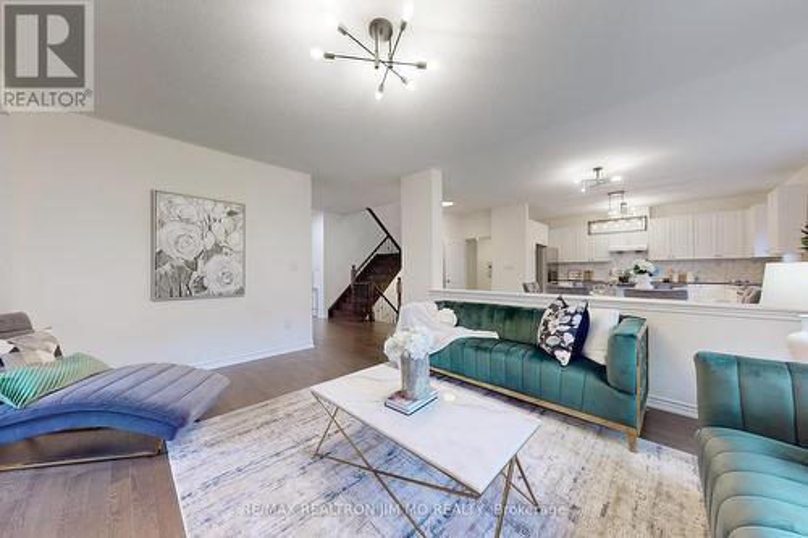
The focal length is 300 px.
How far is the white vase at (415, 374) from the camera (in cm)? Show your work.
Edges: (413, 357), (415, 400)
True span ≈ 24.6 cm
Span in pixels = sqrt((415 - 413)^2 + (400 - 357)^2) = 43 px
Depth = focal length * true span / span in pixels = 300 * 24.6 / 43 = 171.6 cm
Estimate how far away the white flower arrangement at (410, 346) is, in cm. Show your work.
Edges: (383, 346), (431, 346)
True span ≈ 26.4 cm
Span in pixels = 431 - 383 = 48 px
Depth = focal length * true span / span in pixels = 300 * 26.4 / 48 = 165.0 cm
